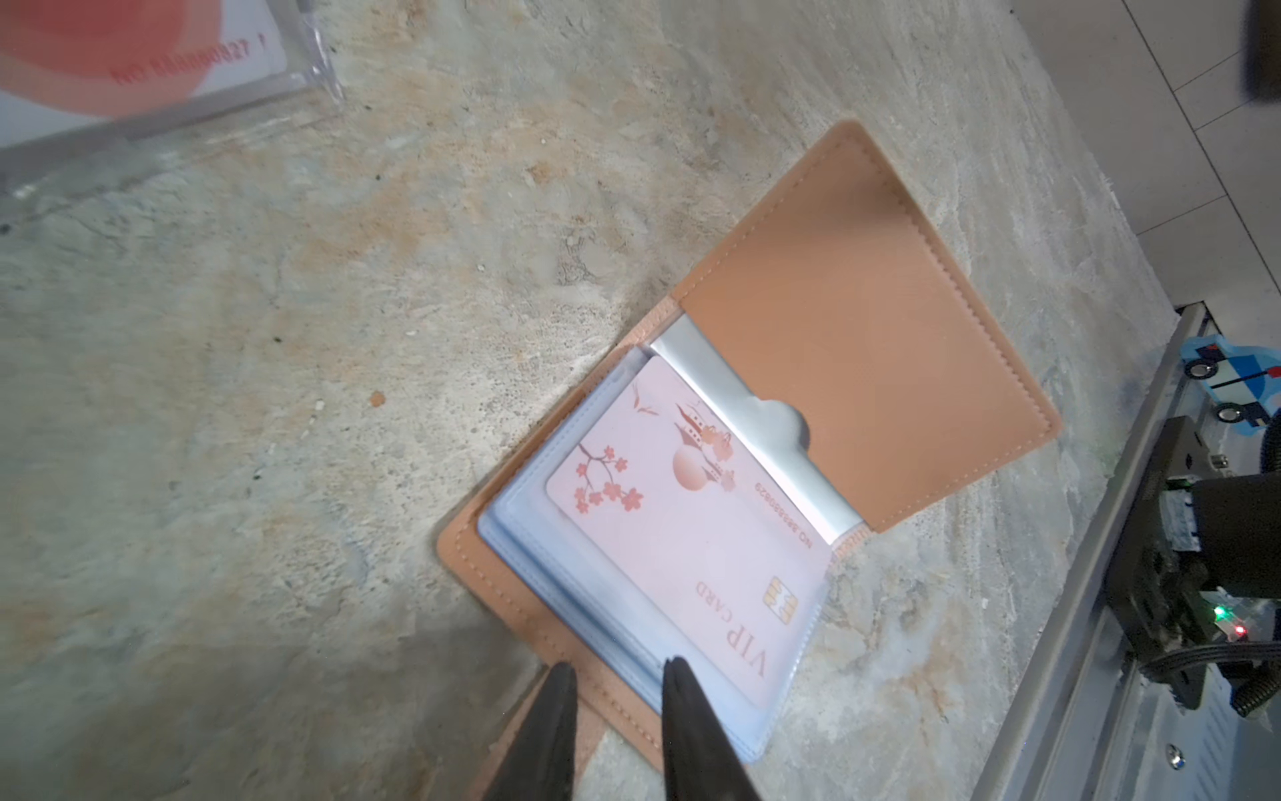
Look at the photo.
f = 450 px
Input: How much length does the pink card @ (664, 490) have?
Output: It comes to about 8.3 cm.
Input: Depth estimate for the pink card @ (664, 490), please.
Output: About 12.0 cm from the camera.
